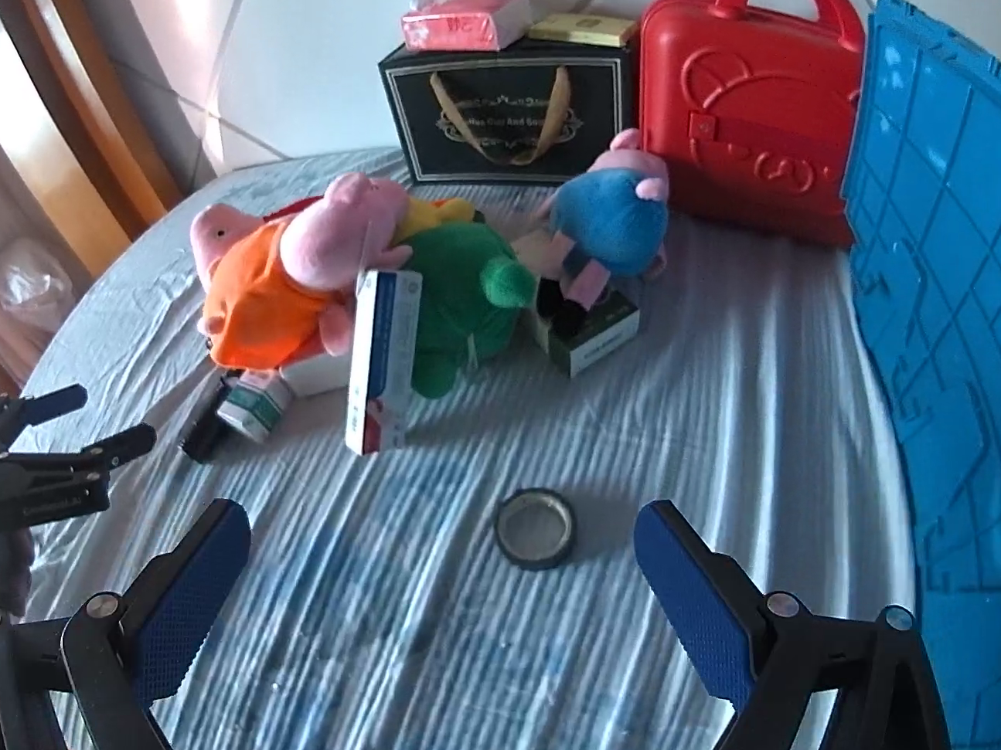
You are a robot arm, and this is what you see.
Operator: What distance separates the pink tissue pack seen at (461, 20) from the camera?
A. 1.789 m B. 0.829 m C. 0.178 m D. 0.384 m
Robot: D
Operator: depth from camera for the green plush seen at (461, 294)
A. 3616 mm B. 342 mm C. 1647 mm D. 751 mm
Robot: B
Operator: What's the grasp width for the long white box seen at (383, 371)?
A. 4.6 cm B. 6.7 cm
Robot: A
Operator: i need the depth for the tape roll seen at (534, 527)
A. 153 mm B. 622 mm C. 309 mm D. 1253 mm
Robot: C
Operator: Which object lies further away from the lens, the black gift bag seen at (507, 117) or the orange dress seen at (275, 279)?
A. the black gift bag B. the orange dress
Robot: A
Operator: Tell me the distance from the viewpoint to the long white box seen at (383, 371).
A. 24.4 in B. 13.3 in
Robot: B
